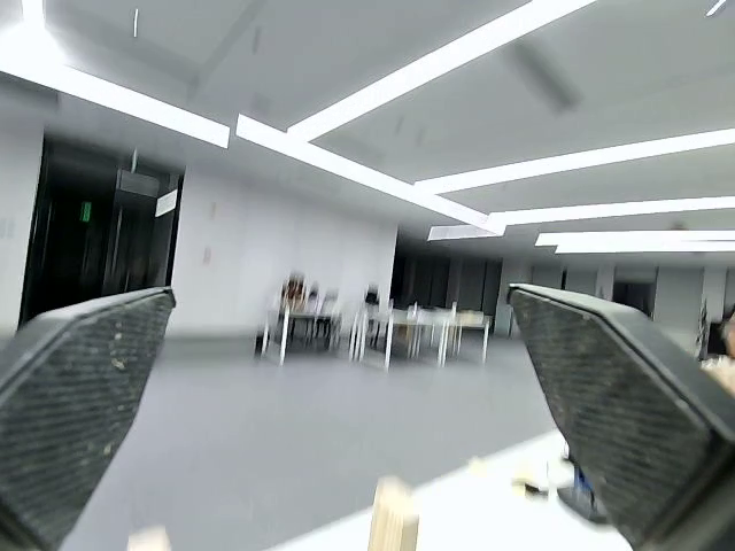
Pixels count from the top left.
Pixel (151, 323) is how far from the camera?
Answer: 8.5 centimetres
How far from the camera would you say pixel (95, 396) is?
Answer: 6.4 centimetres
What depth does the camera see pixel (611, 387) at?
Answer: 6.0 centimetres
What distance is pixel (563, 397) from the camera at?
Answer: 7.3 centimetres
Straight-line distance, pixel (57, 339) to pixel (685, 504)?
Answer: 9.7 centimetres
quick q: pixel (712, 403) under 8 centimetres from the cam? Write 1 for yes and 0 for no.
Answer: 1
